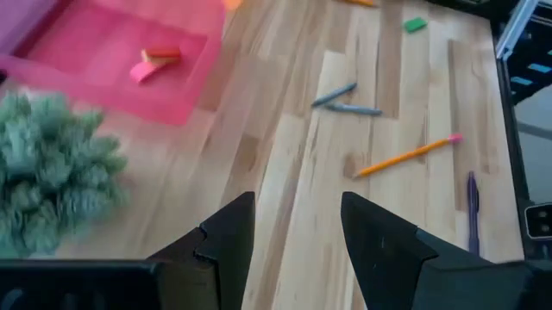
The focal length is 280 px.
**Question:** Would a person facing the camera need to reach to their left to get the orange pencil at [454, 138]?
**Answer:** Yes

**Question:** Compared with the spot now at the image centre, does the orange pencil at [454, 138] slip out of the picture earlier or later when the camera turns right?
**Answer:** Later

**Question:** If you spun the picture half a turn, which of the dark purple pen at [472, 185] or the orange pencil at [454, 138] would sit lower in the frame?
**Answer:** The orange pencil

